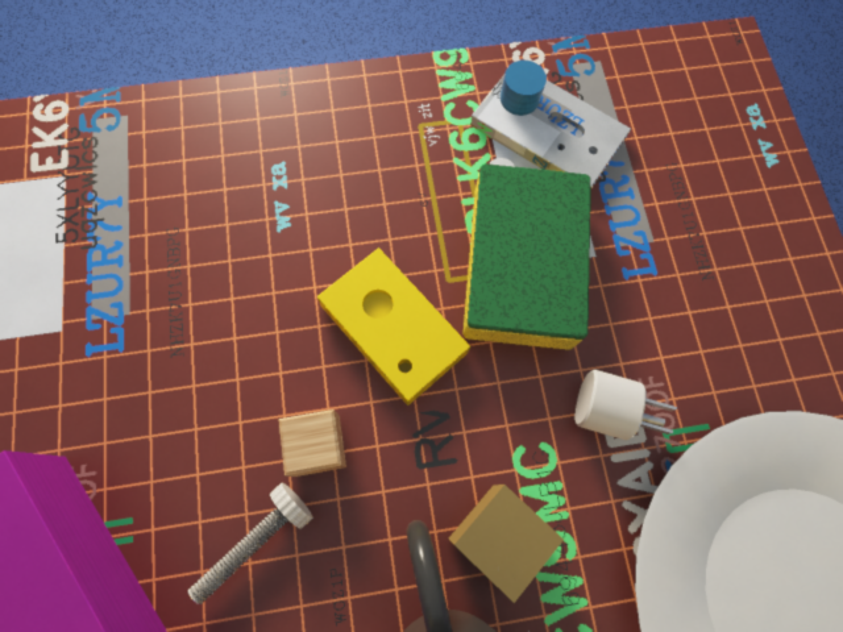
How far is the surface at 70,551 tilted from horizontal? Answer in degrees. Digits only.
90

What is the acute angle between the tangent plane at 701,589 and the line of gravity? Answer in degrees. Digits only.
69

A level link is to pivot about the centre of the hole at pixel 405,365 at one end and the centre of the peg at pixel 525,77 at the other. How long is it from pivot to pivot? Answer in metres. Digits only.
0.193

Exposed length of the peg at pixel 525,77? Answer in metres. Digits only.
0.020

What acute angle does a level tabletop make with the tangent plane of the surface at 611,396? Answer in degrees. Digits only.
2

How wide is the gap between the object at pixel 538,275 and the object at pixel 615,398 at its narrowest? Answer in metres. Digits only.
0.017

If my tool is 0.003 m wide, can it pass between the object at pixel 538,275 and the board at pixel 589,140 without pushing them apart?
Yes.

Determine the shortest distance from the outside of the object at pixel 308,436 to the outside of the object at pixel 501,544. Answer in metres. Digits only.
0.066

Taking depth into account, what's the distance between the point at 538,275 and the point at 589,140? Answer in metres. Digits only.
0.110

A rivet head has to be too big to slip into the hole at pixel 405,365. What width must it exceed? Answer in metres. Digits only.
0.008

